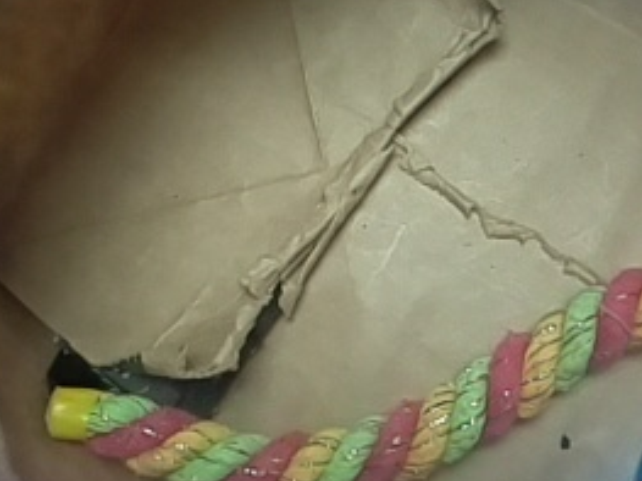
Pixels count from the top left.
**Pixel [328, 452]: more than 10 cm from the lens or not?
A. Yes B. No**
A.

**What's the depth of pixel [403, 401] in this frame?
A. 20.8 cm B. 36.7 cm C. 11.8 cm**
A.

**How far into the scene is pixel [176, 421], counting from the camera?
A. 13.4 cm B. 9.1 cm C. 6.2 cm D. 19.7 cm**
D.

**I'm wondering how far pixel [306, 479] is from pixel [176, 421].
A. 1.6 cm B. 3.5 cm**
B.

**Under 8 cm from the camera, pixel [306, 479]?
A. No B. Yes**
A.

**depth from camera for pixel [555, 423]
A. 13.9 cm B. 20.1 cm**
B.

